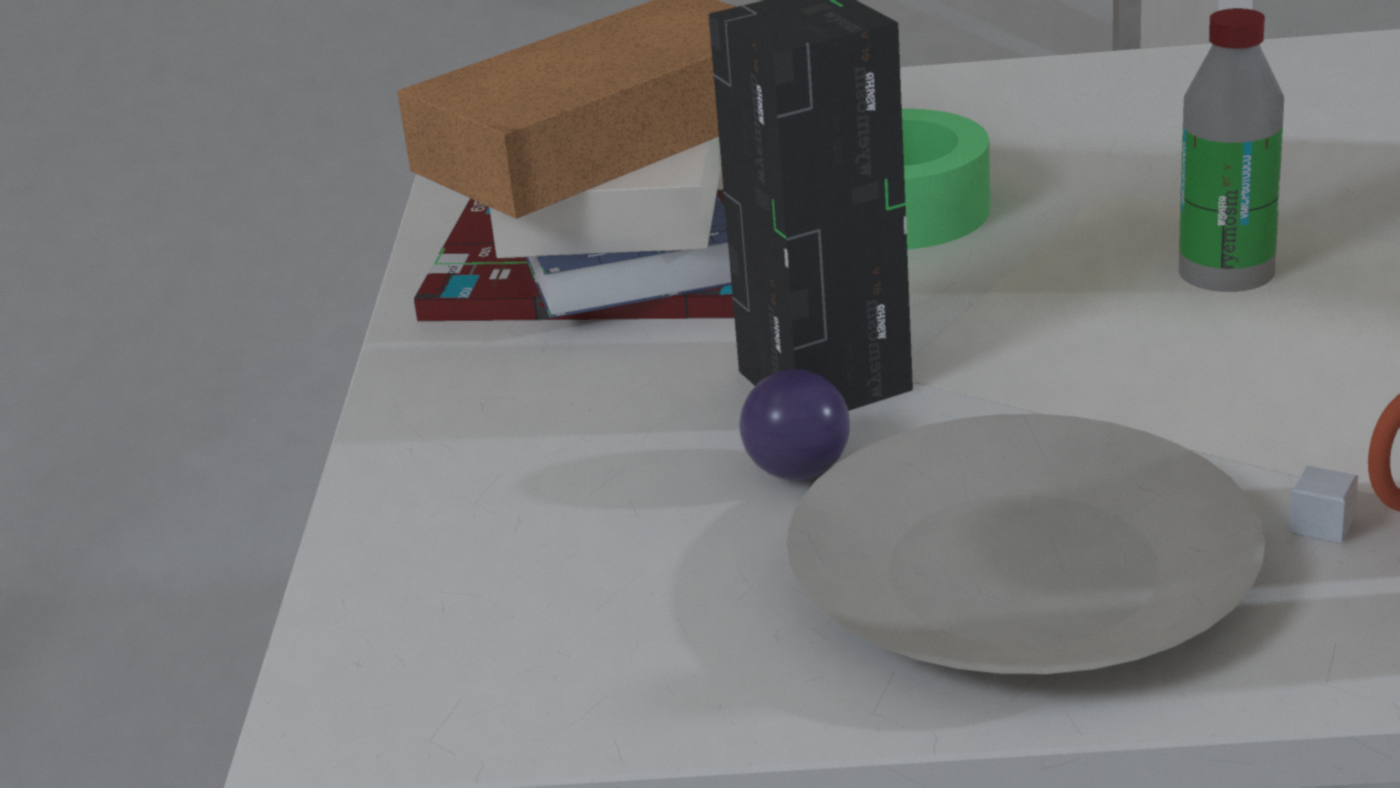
When the block at (x=1323, y=504) and the surface at (x=474, y=432) are compared by camera distance, the farther is the surface at (x=474, y=432).
The distance from the camera to the box at (x=815, y=192) comes out to 1.08 m.
The ball at (x=794, y=424) lies at a distance from the box at (x=815, y=192) of about 0.12 m.
Seen from the camera, the surface at (x=548, y=30) lies at a depth of 4.23 m.
Taking depth into account, the plate at (x=1025, y=543) and the block at (x=1323, y=504) are 0.14 m apart.
